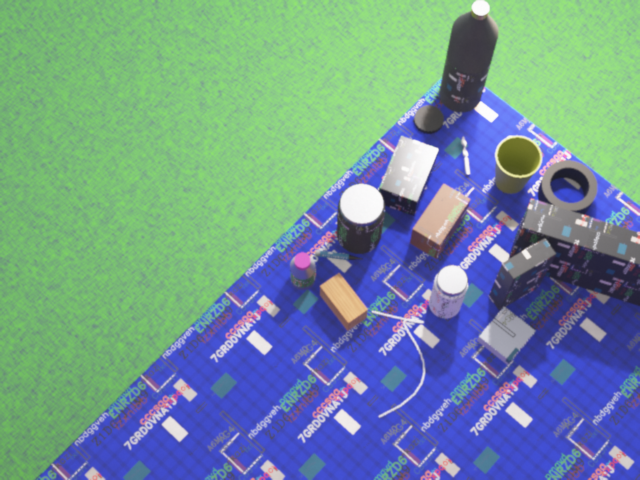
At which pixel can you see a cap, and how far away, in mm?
[428,119], 2301 mm

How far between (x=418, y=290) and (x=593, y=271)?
0.327m

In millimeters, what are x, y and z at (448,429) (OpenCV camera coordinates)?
(234, 345, 2074)

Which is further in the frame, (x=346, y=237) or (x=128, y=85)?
(x=128, y=85)

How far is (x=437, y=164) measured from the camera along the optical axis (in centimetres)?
227.7

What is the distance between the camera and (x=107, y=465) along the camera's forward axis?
204.7 cm

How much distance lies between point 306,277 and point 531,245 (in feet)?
1.370

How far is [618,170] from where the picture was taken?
3.044m

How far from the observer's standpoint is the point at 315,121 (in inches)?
121.92

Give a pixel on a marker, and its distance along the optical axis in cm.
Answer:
(336, 255), 219.0 cm

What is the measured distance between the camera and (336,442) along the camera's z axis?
206.5cm

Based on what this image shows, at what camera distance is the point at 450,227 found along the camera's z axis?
214.7 cm

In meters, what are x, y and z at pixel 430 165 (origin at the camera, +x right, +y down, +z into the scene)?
(0.213, -0.144, 2.198)

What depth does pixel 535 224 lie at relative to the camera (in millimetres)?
2033

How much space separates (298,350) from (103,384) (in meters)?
0.860

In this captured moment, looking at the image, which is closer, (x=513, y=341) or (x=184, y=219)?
(x=513, y=341)

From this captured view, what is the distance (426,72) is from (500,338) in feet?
4.033

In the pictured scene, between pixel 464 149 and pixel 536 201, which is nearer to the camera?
pixel 536 201

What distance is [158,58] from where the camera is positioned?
3170mm
